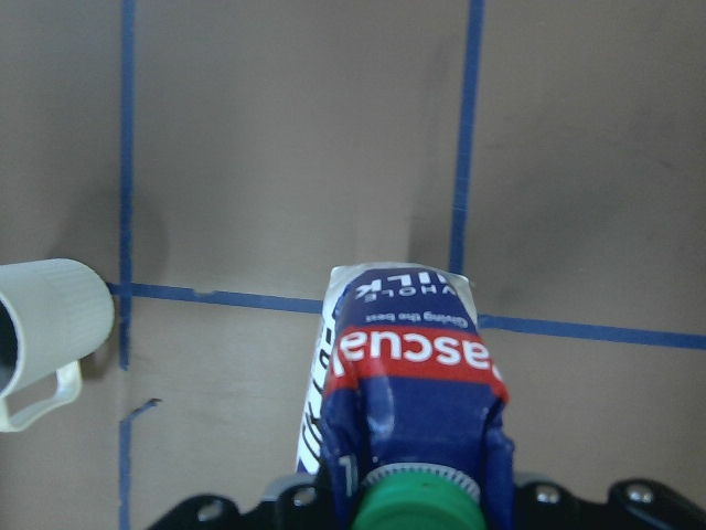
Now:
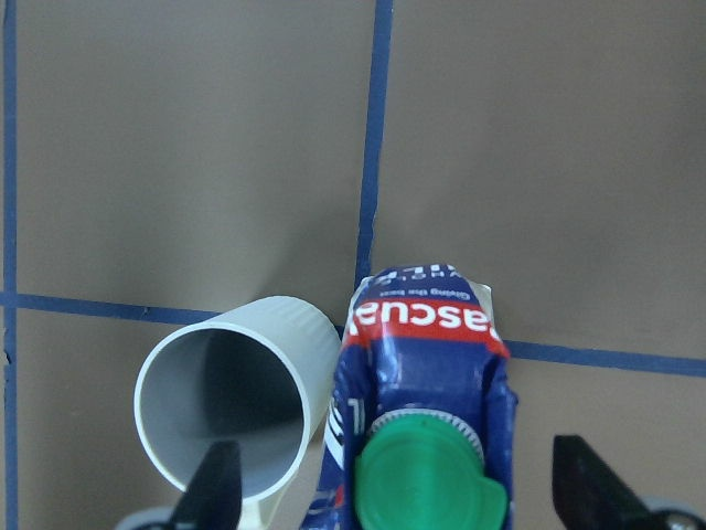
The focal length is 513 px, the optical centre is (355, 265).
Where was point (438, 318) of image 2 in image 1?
moved
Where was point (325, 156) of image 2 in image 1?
[91, 146]
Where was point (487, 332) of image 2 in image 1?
moved
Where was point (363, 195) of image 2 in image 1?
[122, 178]
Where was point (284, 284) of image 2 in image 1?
[66, 250]
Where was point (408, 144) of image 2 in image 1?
[153, 136]
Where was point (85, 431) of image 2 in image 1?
out of view
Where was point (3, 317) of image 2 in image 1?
out of view
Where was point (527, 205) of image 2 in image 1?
[245, 185]
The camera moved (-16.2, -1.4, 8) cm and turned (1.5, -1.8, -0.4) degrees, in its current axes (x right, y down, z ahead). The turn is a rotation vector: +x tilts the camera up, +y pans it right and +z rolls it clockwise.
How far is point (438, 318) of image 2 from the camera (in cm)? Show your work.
Same point in image 1: it moved, so can't triangulate
Depth by eye: about 14.0 cm
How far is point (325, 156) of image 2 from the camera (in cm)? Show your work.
Same point in image 1: (91, 146)
Lens distortion: small
Corrected for the turn = (91, 146) rotated by (-1.5, 1.8, 0.4) degrees = (113, 160)
Shift in x = 113 - 325 = -212 px
Pixels from centre = 113 - 355 = -242 px
Depth = (focal length * move right - pixels from centre * move ahead) / shift = (513 * (-16.2) - (-242) * 8) / (-212) = (-8310.6 - (-1936)) / (-212) = -6374.6 / (-212) = 30.1 cm
